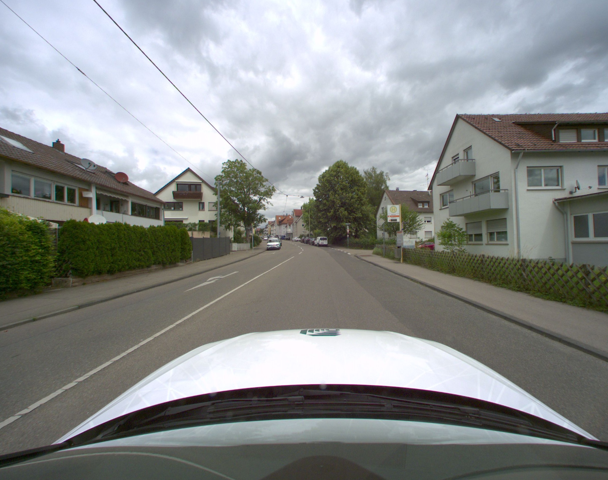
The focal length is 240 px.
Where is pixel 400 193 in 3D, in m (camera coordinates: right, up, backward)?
(20.24, 9.56, -49.62)

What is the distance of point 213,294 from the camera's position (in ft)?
24.3

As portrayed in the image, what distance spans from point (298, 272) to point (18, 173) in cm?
1643

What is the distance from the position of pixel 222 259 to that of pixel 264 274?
34.5 feet

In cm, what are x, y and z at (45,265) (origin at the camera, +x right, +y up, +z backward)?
(-868, -86, -869)

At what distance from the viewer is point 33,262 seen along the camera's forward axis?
8352mm

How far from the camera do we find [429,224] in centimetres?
4601

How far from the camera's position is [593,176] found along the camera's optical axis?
13.2 metres

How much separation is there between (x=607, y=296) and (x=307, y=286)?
652 centimetres

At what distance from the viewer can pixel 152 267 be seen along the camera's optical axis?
14.1m

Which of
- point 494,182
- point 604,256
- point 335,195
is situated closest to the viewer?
point 604,256

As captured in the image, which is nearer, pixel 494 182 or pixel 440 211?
pixel 494 182

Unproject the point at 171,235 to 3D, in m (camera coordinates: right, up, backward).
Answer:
(-8.16, 0.31, -15.54)

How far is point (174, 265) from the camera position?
16.0 meters

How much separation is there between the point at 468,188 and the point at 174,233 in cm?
2066

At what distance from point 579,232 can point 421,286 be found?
13.8 m

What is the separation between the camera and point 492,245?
15.1 m

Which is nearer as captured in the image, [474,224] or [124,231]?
[124,231]

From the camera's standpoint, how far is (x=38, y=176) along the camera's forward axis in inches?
588

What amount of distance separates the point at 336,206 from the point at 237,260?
25.9 m

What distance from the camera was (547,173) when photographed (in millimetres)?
15606

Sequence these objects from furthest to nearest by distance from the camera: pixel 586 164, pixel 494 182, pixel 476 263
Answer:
pixel 494 182, pixel 586 164, pixel 476 263
